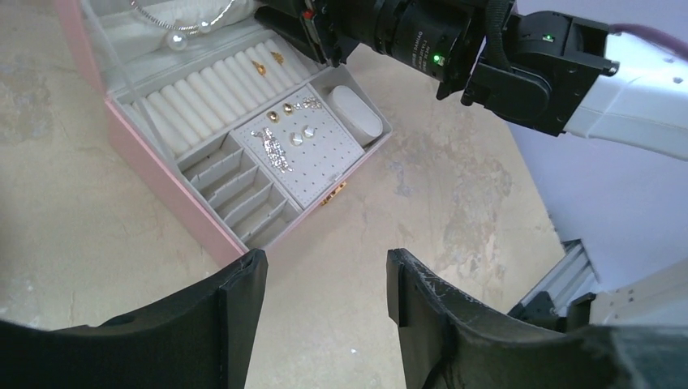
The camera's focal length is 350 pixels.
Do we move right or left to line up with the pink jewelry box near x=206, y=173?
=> Confirmed: left.
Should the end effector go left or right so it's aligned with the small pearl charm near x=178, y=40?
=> Left.
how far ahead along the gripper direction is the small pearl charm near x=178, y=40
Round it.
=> Approx. 8 inches.
